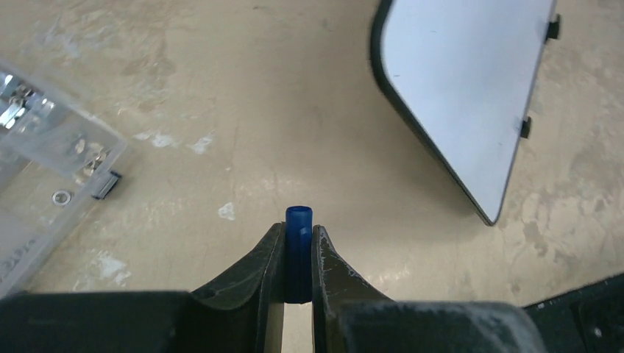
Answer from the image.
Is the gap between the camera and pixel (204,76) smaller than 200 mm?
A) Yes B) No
B) No
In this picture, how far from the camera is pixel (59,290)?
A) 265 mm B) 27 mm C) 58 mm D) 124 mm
A) 265 mm
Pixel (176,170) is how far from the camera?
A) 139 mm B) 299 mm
B) 299 mm
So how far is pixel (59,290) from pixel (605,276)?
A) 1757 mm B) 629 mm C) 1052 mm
B) 629 mm
